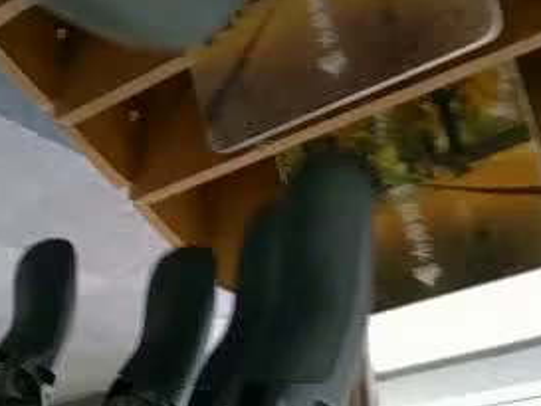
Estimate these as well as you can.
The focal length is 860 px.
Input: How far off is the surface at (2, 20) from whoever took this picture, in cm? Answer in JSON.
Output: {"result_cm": 14.7}
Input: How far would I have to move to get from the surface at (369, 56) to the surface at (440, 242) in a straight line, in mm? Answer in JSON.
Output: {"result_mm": 43}
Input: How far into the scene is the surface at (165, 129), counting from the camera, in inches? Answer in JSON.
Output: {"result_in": 6.7}
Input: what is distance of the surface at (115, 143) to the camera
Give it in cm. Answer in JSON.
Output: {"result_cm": 16.6}
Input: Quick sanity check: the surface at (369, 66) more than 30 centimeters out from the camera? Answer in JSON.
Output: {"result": false}
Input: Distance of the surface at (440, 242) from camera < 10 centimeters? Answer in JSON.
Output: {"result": false}
